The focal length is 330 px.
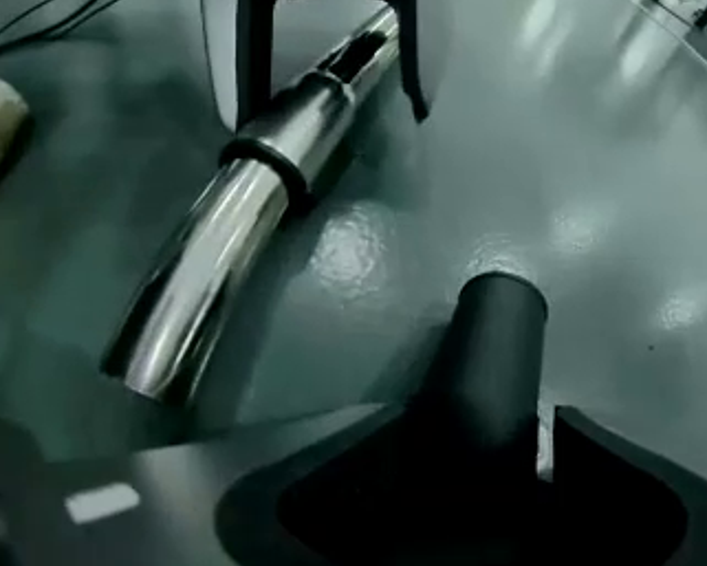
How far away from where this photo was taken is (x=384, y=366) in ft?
0.480

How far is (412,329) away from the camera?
0.505 ft

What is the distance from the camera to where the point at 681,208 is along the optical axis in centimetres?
19.3

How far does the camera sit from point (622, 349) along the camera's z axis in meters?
0.140

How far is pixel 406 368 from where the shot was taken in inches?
5.72

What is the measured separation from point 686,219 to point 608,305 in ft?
0.515

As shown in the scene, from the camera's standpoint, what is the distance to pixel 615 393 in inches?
5.14

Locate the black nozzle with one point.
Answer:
(498,346)

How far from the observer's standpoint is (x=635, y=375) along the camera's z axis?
0.133 m

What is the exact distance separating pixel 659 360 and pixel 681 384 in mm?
22

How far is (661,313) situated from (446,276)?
0.476 feet

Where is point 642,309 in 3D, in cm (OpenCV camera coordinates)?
(17.0, 2.1, 15.0)

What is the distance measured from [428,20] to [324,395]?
17.8 centimetres

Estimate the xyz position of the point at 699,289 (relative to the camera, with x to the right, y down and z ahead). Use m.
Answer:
(0.245, 0.012, 0.156)

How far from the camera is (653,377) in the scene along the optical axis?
132 millimetres
